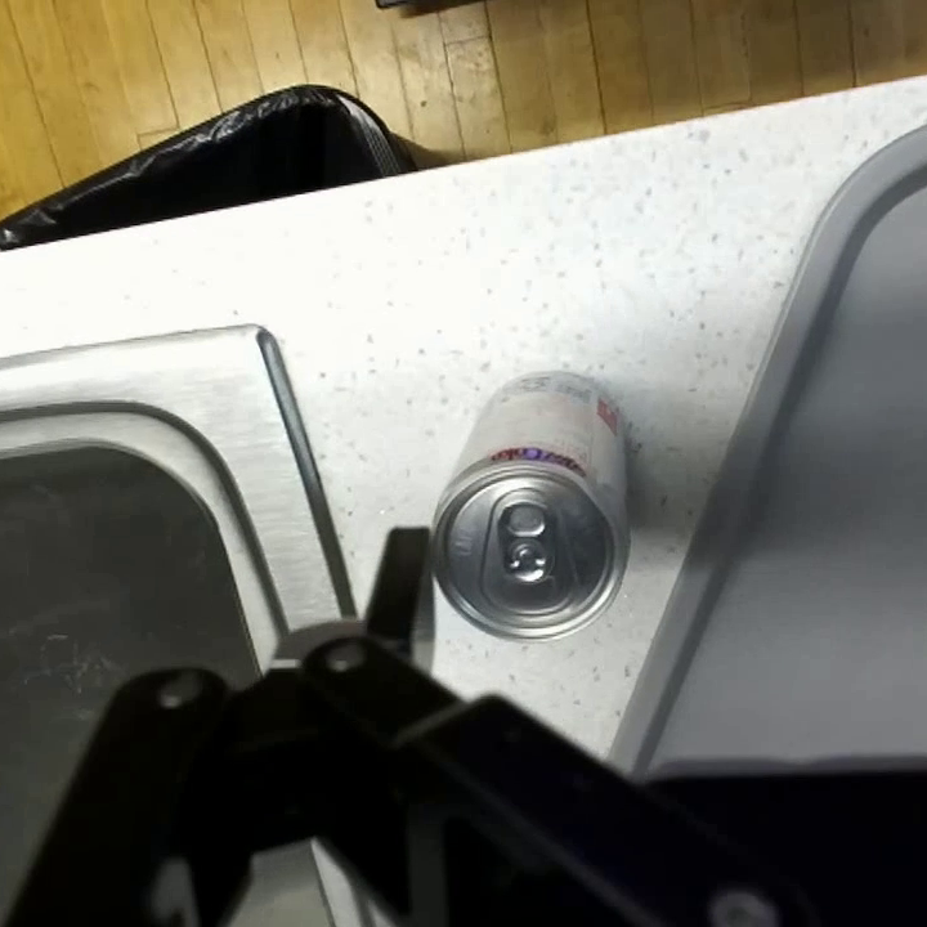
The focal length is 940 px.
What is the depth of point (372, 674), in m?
0.11
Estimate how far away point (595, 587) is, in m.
0.26
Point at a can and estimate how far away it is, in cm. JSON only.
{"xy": [532, 506], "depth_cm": 25.6}
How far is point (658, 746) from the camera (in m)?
0.39
